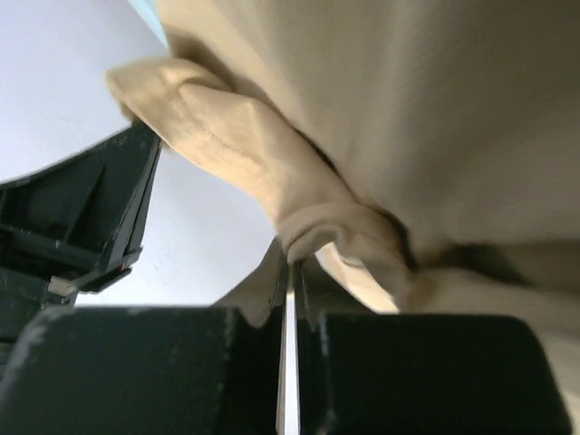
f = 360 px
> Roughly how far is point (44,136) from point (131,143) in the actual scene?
approximately 0.297 m
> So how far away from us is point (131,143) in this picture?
approximately 0.208 m
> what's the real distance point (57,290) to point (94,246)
approximately 0.031 m
